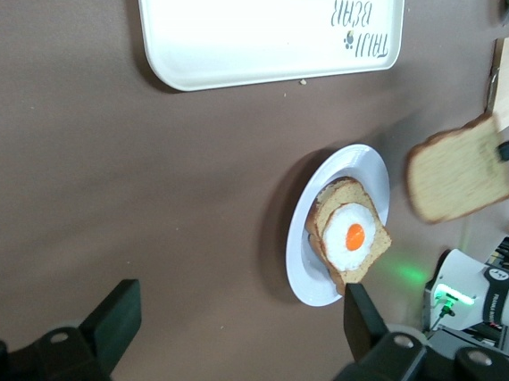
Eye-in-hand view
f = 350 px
Quick one: lateral offset from the jaws to the bread at column 344, row 191? (Unit: cm) Number only. Use signs: + is left. -11.3
Quick one: lateral offset from the jaws to the plate at column 357, row 161? (Unit: cm) Number only. Count left as positive. -13.0
Along the approach direction, how far is the bread at column 344, row 191 past the fingertips? (Unit: cm) Number only. 28.8
Compute the depth of the plate at column 357, row 161 in camera coordinates. (Unit: cm) Number only. 44.7
